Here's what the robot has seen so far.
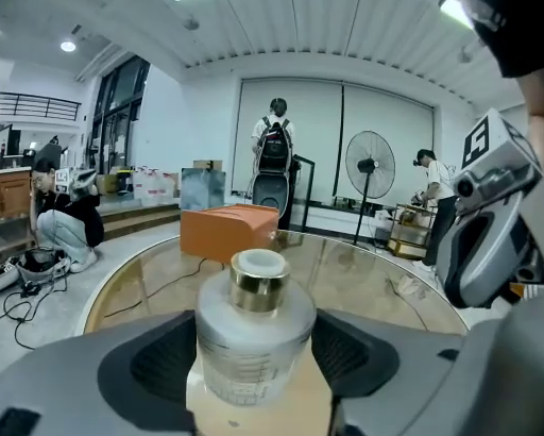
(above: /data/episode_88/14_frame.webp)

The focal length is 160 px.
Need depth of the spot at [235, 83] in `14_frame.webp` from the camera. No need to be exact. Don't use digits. Two hundred thirty-one centimetres.
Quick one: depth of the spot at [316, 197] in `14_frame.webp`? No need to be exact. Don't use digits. Two hundred fifty-nine centimetres.
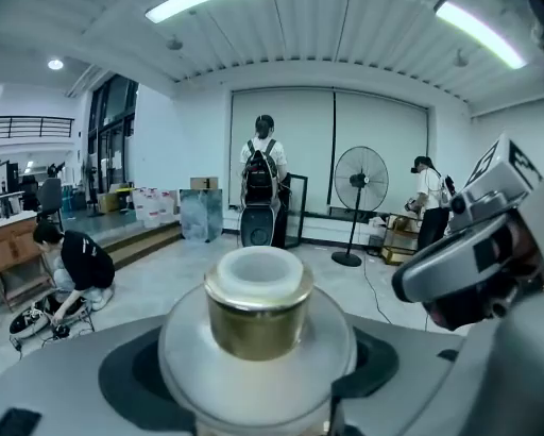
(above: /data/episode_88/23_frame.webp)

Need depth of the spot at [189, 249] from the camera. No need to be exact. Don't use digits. Two hundred two centimetres.
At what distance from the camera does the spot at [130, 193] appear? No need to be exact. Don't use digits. Two hundred seventy-eight centimetres.
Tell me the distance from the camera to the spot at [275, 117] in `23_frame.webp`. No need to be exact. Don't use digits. Two hundred forty-eight centimetres.
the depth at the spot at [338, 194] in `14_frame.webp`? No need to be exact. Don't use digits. Two hundred forty-nine centimetres.
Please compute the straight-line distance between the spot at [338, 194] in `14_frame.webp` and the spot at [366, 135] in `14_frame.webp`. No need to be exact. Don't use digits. One hundred centimetres.
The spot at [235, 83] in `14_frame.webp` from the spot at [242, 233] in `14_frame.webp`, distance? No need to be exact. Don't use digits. Three hundred nineteen centimetres.
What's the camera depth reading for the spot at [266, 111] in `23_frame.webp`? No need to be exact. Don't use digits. Two hundred forty-eight centimetres.
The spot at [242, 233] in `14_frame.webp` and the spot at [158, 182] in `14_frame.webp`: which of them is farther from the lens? The spot at [158, 182] in `14_frame.webp`.
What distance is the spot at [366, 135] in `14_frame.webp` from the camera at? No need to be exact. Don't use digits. One hundred sixty-seven centimetres.
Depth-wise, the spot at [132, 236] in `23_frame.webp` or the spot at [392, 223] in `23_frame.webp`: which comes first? The spot at [132, 236] in `23_frame.webp`.
